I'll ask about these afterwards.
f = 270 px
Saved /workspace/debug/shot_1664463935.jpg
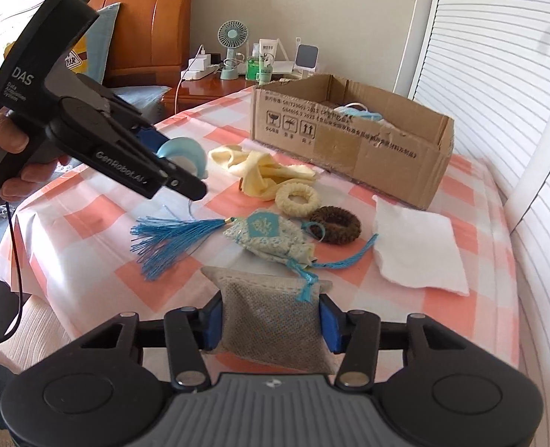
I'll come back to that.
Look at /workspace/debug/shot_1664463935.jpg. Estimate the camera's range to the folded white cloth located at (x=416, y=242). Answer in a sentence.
The depth is 249 mm.
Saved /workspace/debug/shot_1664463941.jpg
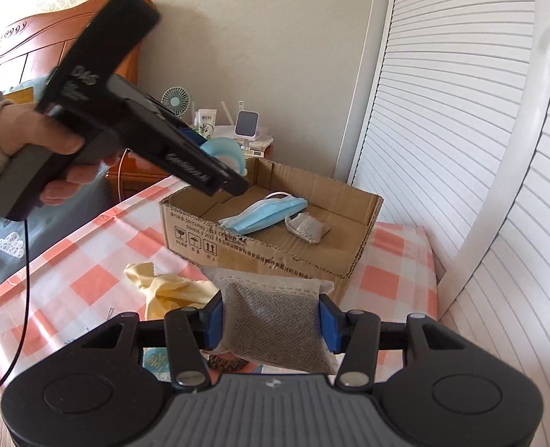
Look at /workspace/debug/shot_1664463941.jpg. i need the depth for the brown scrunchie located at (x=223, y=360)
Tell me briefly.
243 mm.
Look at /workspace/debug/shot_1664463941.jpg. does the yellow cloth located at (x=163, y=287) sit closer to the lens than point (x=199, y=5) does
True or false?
true
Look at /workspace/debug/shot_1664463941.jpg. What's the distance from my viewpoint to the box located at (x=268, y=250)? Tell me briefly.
Depth: 290 mm.
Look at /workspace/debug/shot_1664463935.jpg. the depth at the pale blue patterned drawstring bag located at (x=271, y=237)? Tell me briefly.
222 mm.
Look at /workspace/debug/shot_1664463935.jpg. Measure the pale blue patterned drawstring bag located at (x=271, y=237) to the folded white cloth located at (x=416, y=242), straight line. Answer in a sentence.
It comes to 147 mm.
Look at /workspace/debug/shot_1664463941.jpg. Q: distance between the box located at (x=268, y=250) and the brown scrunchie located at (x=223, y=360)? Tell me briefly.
Approximately 122 mm.
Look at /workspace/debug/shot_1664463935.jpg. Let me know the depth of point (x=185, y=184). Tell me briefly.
196 mm from the camera.
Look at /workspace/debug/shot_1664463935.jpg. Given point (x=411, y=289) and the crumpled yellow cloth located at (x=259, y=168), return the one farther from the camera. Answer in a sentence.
That would be the crumpled yellow cloth located at (x=259, y=168).
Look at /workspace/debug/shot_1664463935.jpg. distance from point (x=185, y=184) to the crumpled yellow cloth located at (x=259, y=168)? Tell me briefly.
Approximately 99 mm.
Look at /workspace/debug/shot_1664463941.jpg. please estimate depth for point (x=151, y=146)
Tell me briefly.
Depth: 145 mm.
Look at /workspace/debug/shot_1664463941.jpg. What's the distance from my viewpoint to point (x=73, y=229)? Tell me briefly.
Close to 589 mm.
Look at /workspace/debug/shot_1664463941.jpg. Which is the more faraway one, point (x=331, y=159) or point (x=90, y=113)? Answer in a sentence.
The more distant is point (x=331, y=159).
